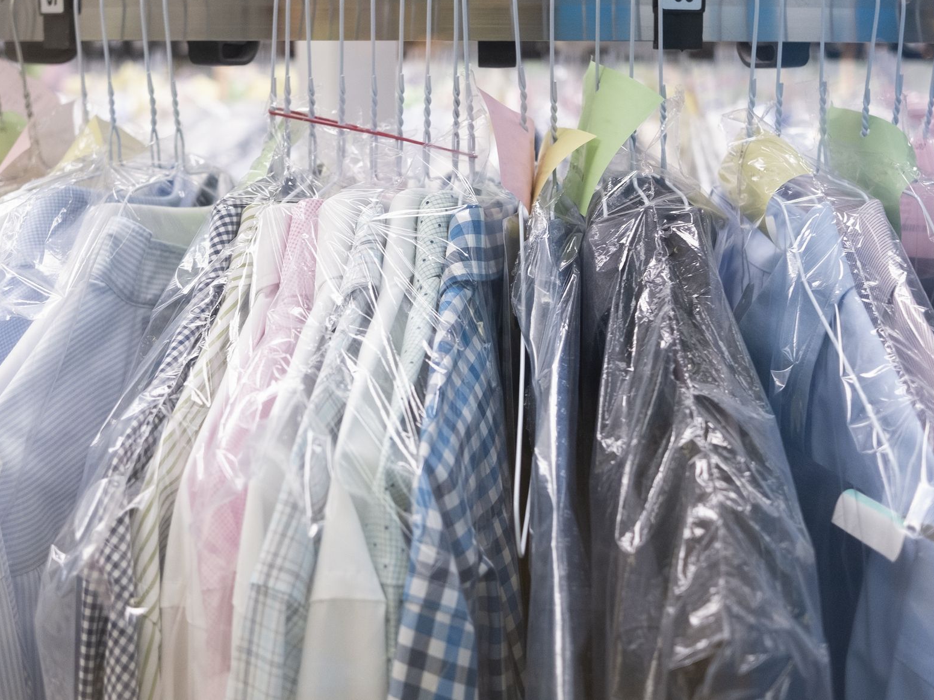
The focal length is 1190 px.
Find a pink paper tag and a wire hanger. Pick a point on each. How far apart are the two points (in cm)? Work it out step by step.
Pink paper tag: pixel (513, 148), depth ≈ 60.7 cm
Wire hanger: pixel (429, 79), depth ≈ 65.1 cm
Difference in the image plane ≈ 6.0 cm
Depth difference = 65.1 - 60.7 = 4.4 cm
Total distance = sqrt(difference in the image plane^2 + depth difference^2) = sqrt(6.0^2 + 4.4^2) = 7.4 cm
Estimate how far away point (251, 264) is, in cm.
59.1
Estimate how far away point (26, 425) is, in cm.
55.5
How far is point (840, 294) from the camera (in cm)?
53.7
